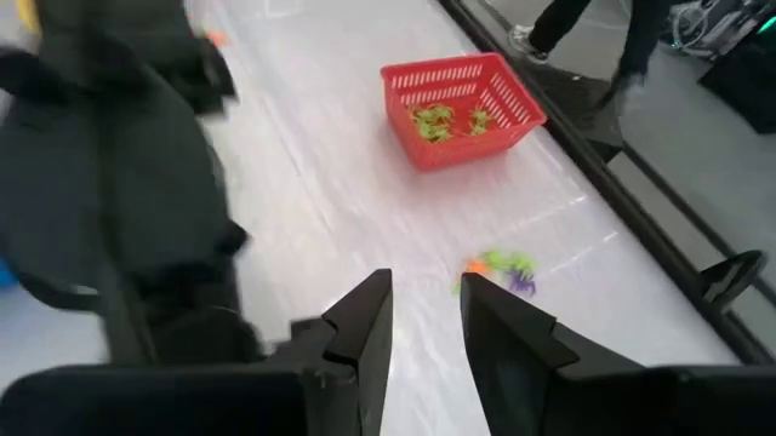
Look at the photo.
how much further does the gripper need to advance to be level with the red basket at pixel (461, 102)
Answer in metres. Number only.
0.392
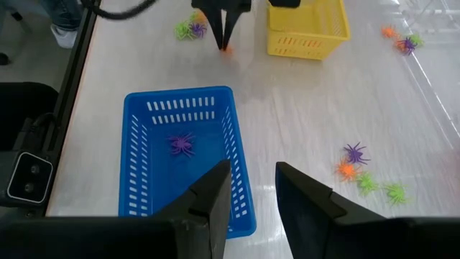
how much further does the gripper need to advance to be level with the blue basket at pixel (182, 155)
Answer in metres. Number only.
0.152
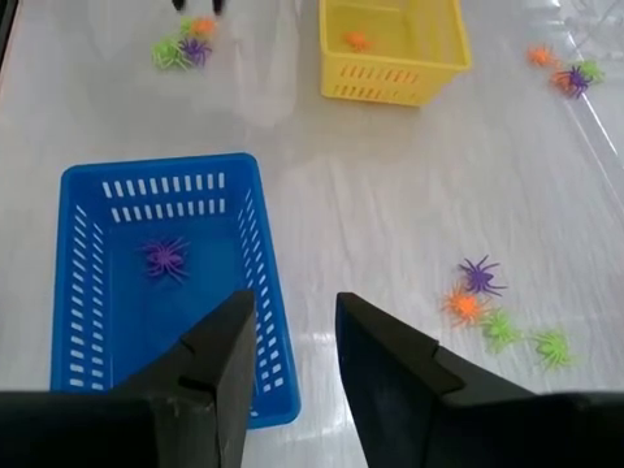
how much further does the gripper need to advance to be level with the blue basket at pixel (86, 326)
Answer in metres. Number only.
0.102
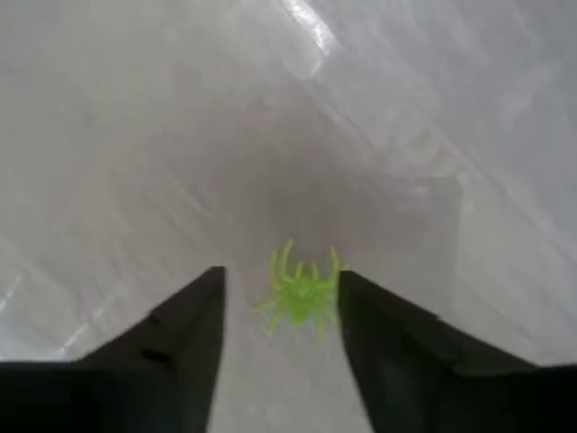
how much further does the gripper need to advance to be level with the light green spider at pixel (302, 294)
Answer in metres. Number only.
0.007
